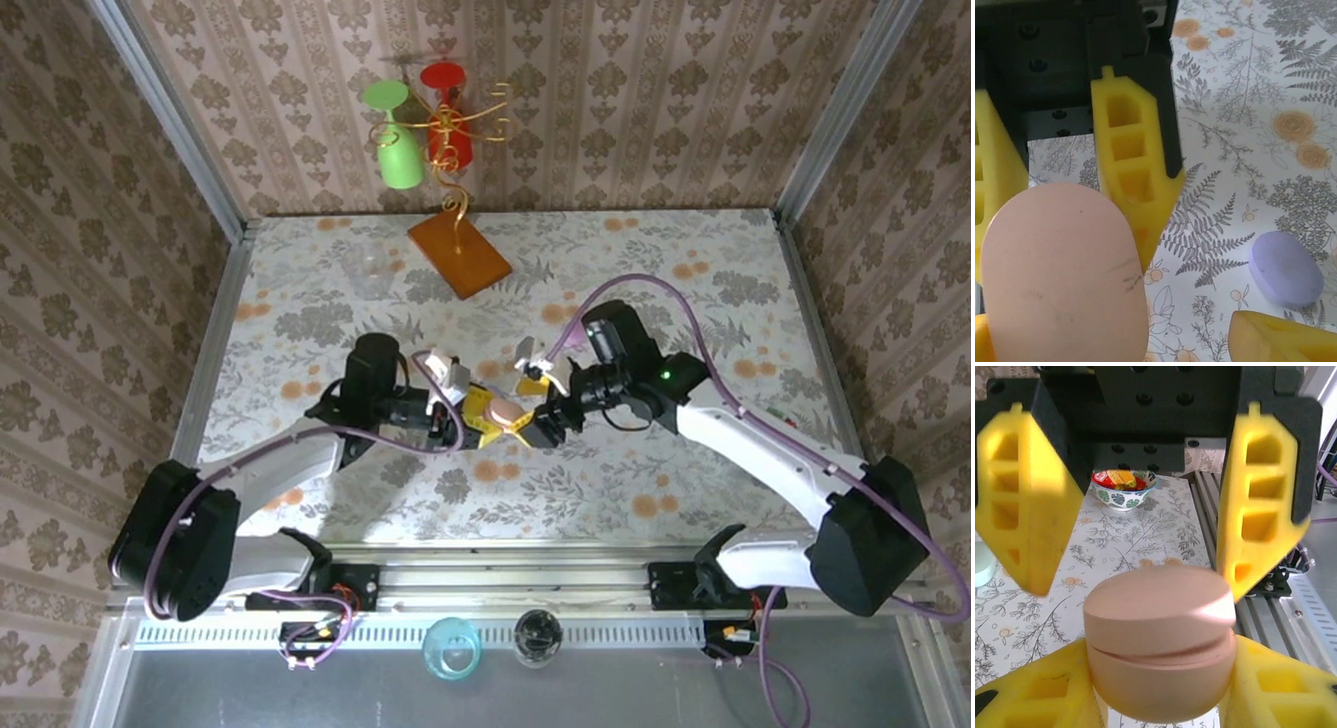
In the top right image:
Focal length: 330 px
Operator: Report the depth value at the lilac case near 1286,268. [centimeters]
Robot: 24.5 cm.
Operator: quick check: the lilac case near 1286,268 left or right of the tool tip
Robot: Going by the photo, right.
